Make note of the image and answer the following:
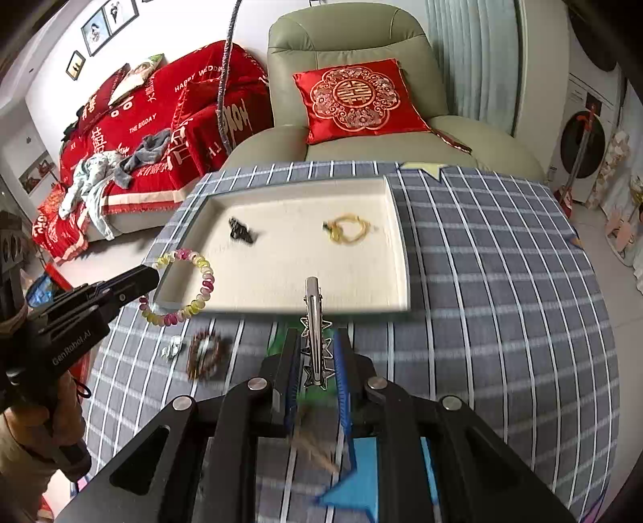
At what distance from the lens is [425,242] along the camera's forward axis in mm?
282

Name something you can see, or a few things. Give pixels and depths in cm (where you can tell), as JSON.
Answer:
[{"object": "black clip", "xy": [240, 231], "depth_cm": 32.8}, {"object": "dark brown bead bracelet", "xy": [205, 358]}, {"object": "yellowish bracelet", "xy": [350, 231]}, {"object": "shallow white tray", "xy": [395, 227], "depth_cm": 27.6}, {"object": "desk", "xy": [502, 262], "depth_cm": 24.4}]

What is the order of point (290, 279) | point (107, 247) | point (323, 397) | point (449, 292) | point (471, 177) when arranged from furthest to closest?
1. point (107, 247)
2. point (471, 177)
3. point (290, 279)
4. point (449, 292)
5. point (323, 397)

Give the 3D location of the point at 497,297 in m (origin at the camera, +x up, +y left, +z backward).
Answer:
(-0.025, -0.204, -0.220)

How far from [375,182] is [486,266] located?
18.9cm

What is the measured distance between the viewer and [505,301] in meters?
0.215

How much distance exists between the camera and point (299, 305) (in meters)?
0.259

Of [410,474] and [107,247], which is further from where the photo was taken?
[107,247]

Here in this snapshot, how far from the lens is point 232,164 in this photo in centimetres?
60.8

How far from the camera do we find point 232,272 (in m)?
0.301

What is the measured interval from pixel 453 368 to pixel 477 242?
17.0cm

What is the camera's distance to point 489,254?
25.4cm

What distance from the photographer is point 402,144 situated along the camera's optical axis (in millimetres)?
611

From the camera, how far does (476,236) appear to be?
0.898 feet

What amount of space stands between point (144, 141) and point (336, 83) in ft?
3.247

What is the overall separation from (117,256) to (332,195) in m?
1.755

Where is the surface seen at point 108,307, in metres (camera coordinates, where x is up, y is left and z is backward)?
(-0.021, 0.134, -0.118)

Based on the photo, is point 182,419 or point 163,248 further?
point 163,248
